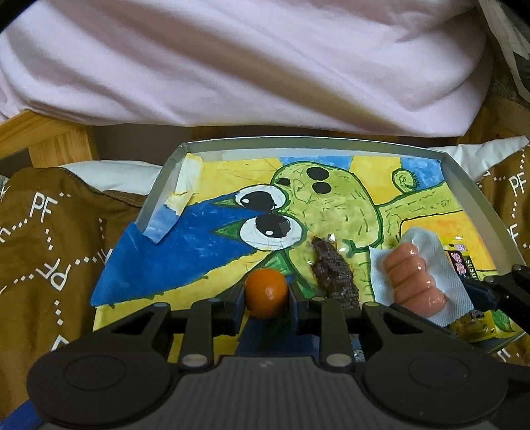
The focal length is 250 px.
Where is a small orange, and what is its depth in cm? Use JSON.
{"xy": [266, 292], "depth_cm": 13.4}
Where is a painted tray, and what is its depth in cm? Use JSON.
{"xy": [464, 185], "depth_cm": 22.7}
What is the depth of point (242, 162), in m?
0.282
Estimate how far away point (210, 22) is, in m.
0.168
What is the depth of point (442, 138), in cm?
29.6
